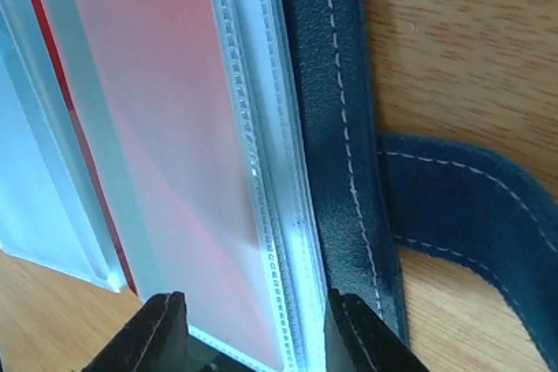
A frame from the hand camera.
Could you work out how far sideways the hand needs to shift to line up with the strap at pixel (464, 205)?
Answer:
The lateral offset of the strap at pixel (464, 205) from the gripper fingertips is 31 millimeters right.
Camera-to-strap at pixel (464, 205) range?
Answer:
The camera depth at the strap at pixel (464, 205) is 80 millimeters.
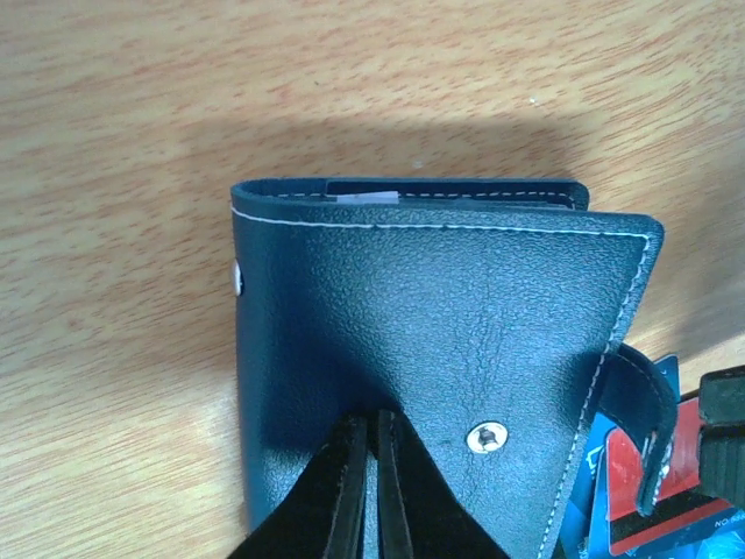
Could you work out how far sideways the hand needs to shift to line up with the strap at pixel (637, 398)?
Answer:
The lateral offset of the strap at pixel (637, 398) from the gripper fingertips is 58 millimeters right.
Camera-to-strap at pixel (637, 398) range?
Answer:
The camera depth at the strap at pixel (637, 398) is 99 millimeters.
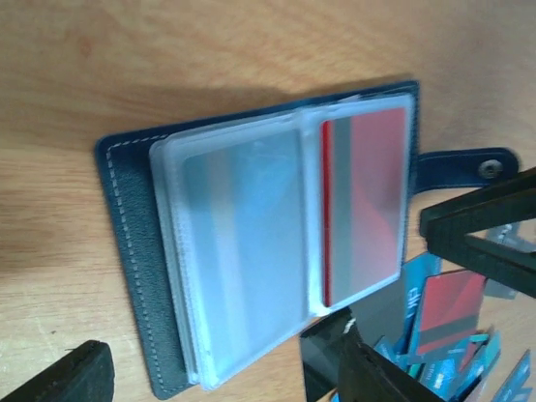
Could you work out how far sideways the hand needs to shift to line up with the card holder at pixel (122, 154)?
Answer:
The lateral offset of the card holder at pixel (122, 154) from the gripper fingertips is 32 millimeters left.
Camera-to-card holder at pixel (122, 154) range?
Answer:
The camera depth at the card holder at pixel (122, 154) is 117 millimeters.
